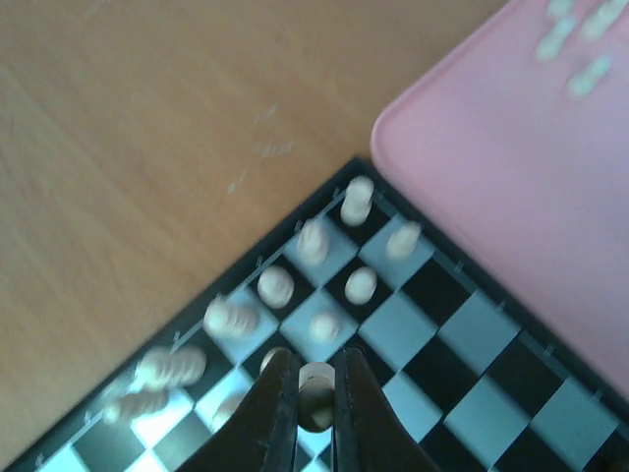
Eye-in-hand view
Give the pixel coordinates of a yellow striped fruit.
I don't see any yellow striped fruit in this image.
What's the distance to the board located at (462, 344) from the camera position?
Roughly 21.3 cm from the viewpoint.
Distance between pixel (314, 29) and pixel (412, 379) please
I'd say 25.6 cm.
